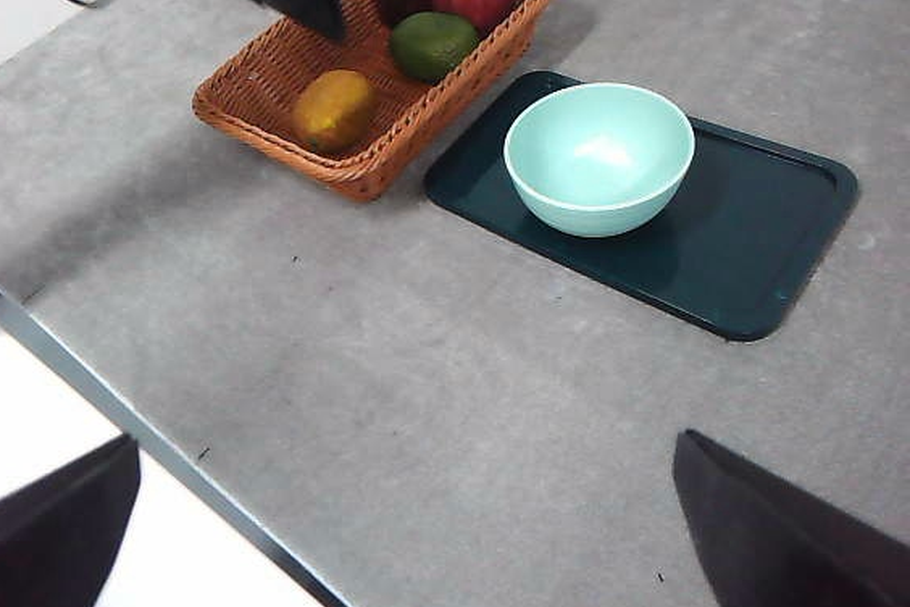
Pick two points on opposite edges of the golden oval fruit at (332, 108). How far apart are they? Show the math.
Physical span ≈ 6.0 cm
Opposite edges: (308, 85), (362, 138)
Span in pixels = sqrt((362 - 308)^2 + (138 - 85)^2) = 76 px
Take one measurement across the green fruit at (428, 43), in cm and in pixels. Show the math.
Physical span ≈ 6.4 cm
Opposite edges: (399, 69), (461, 17)
Span in pixels = sqrt((461 - 399)^2 + (69 - 17)^2) = 81 px
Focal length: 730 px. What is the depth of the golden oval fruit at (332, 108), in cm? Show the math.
Depth = focal length * physical span / span in pixels = 730 * 6.0 / 76 = 57.6 cm
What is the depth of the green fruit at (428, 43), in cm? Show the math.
Depth = focal length * physical span / span in pixels = 730 * 6.4 / 81 = 57.7 cm
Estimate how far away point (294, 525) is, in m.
0.416
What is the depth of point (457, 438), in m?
0.430
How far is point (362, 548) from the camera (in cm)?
40.1
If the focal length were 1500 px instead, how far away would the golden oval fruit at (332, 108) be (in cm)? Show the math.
Depth = focal length * physical span / span in pixels = 1500 * 6.0 / 76 = 118.4 cm
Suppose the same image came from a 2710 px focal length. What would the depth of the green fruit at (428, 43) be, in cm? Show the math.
Depth = focal length * physical span / span in pixels = 2710 * 6.4 / 81 = 214.1 cm
